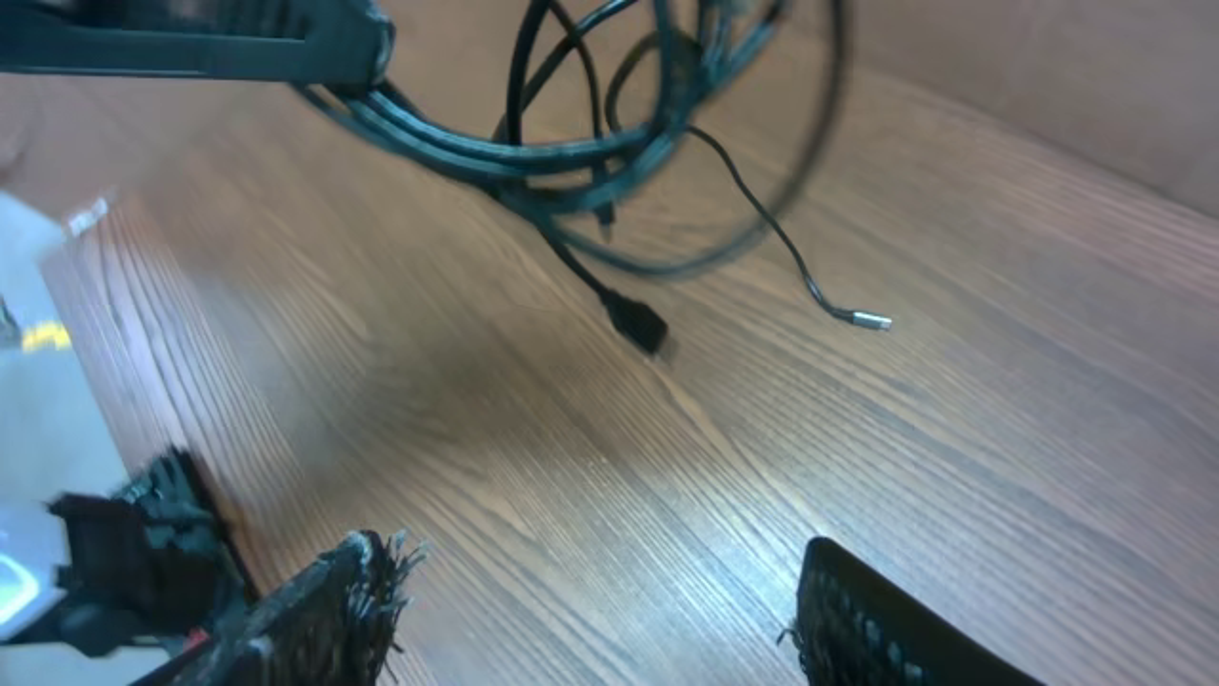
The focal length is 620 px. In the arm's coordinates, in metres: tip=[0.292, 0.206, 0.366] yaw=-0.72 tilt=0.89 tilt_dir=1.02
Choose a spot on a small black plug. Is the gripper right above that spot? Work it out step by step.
Small black plug: at (637, 321)
Spot straight below the gripper: (712, 617)
Offset right in the image ≈ -0.050 m
Offset up in the image ≈ 0.237 m
Image right, in the arm's axes = (cos(yaw), sin(yaw)) = (cos(-0.72), sin(-0.72)) = (0.752, -0.659)
Image up, in the arm's axes = (-sin(yaw), cos(yaw)) = (0.659, 0.752)
Move = offset right × image right + offset up × image up = -0.050 × (0.752, -0.659) + 0.237 × (0.659, 0.752) = (0.119, 0.211) m
Target = tip + move = (0.292, 0.206) + (0.119, 0.211) = (0.411, 0.417) m
Distance to move = √(0.119² + 0.211²) = 0.242 m
Lined up (within 0.02 m)? 0.242 ≥ 0.02, so no
